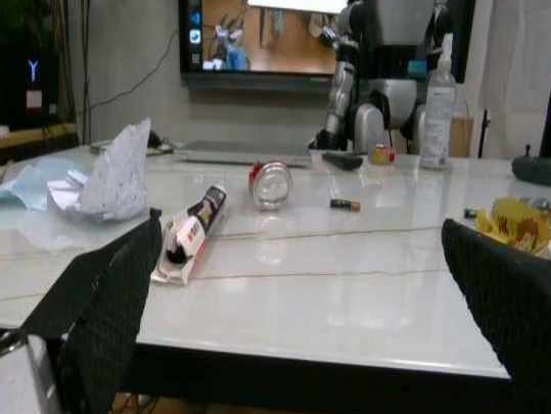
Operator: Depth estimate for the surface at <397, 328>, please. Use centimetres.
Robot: ~24.0 centimetres
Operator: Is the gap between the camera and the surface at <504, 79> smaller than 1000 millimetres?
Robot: No
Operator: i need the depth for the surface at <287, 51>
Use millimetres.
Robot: ~2338 millimetres
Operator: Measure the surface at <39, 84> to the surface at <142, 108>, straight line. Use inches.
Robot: ~44.8 inches
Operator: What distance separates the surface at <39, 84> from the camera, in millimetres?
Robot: ~1428 millimetres
